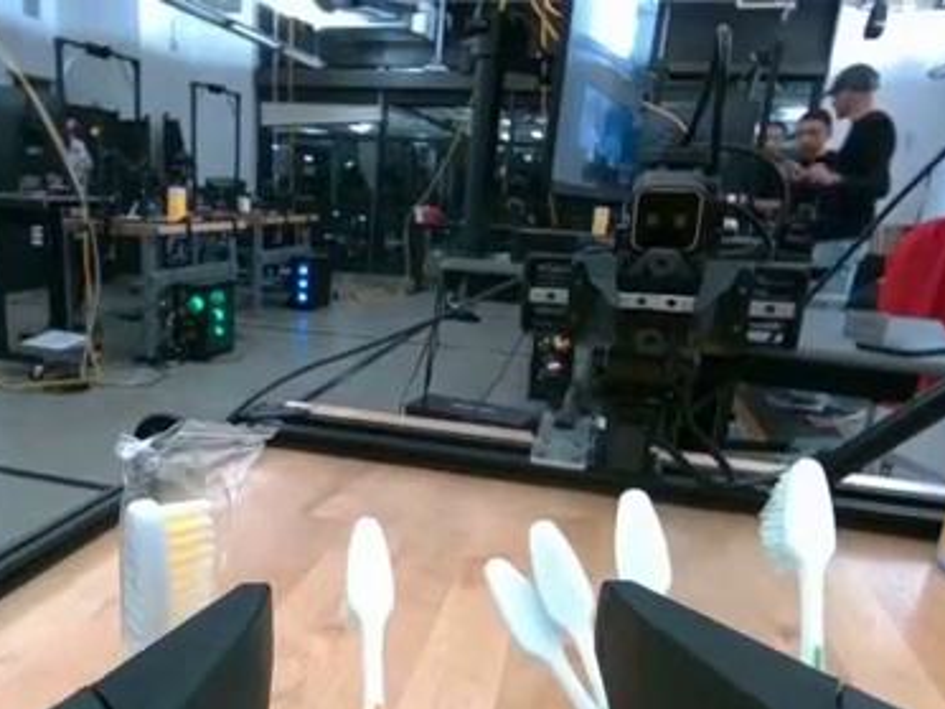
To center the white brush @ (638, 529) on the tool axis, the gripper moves 6.7 centimeters right and 3.8 centimeters down.
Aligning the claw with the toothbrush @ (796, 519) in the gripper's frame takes 11.4 centimeters right and 3.8 centimeters down.
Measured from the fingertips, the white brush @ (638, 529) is 13.4 centimeters away.
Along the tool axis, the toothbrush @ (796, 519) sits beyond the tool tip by 11.6 centimeters.
